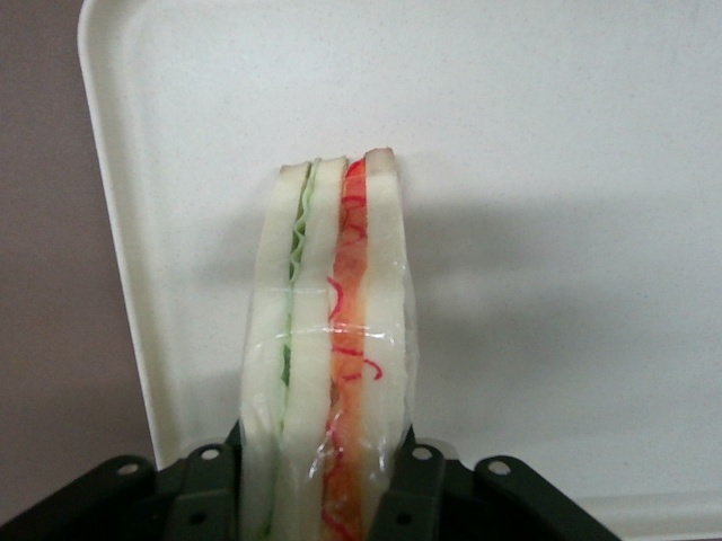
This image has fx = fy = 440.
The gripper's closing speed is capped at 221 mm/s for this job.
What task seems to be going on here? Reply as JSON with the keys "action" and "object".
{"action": "picking up or placing", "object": "wrapped sandwich"}

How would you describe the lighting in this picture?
Rather dim, with soft shadows

The tray seen at (542, 168): how much farther than the point at (241, 413)? Roughly is fine.
Roughly 7cm.

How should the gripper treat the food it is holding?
Grip it gently so the soft bread isn't squashed and the filling stays in place.

In terms of depth, which comes first from the camera: the point at (441, 352) or the sandwich seen at (328, 362)?
It's the sandwich seen at (328, 362).

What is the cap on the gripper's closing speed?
221 mm/s

From the sandwich seen at (328, 362), how far is the tray seen at (542, 168)? Roughly is fine.
Estimated: 13cm.

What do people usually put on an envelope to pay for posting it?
A postage stamp

